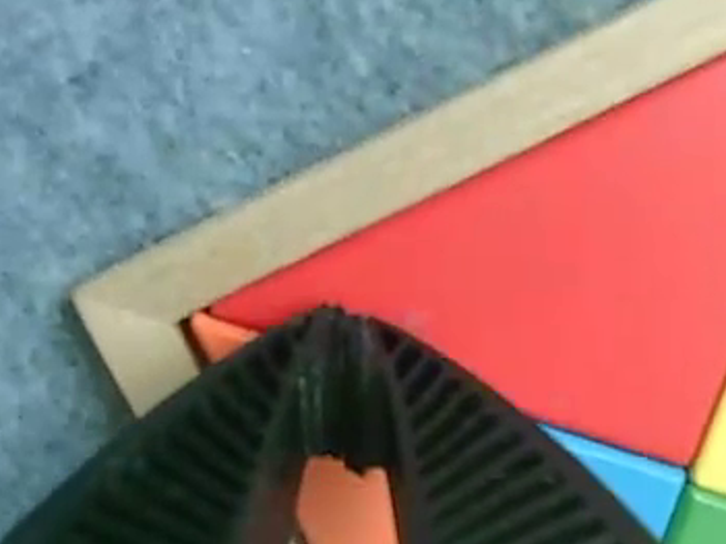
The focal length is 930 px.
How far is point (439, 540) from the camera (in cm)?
8.5
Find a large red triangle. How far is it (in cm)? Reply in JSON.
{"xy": [627, 232], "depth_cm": 12.2}
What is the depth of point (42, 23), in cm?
12.3
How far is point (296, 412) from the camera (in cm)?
10.9
